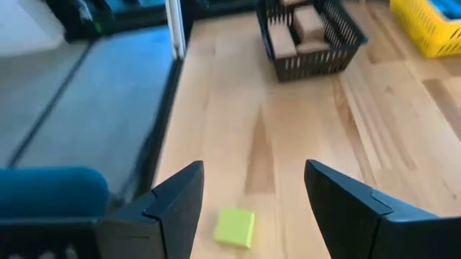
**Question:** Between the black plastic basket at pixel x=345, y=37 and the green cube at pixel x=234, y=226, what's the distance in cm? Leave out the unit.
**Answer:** 26.5

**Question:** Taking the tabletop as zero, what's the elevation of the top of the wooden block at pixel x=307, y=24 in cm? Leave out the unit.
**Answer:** 3.5

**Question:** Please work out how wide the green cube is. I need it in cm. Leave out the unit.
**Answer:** 3.2

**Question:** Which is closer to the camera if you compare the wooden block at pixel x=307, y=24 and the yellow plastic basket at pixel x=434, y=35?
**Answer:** yellow plastic basket

